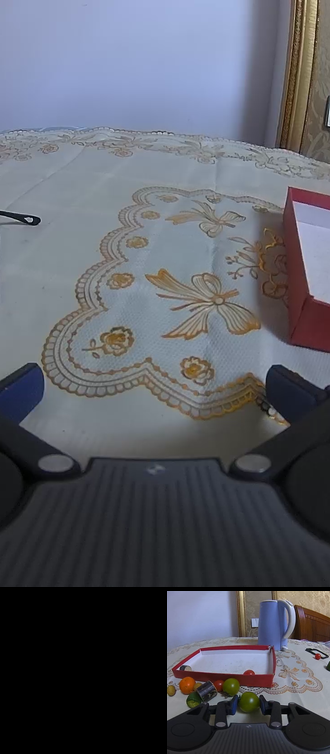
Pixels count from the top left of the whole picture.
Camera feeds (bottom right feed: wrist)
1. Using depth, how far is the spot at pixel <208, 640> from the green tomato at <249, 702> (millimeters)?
689 millimeters
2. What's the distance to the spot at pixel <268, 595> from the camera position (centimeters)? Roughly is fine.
68 centimeters
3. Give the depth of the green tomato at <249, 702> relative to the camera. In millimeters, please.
120 millimeters
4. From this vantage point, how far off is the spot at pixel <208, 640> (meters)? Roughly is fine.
0.66 meters
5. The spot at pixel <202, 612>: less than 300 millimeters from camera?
No
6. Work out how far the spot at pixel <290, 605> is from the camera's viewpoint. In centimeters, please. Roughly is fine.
26 centimeters
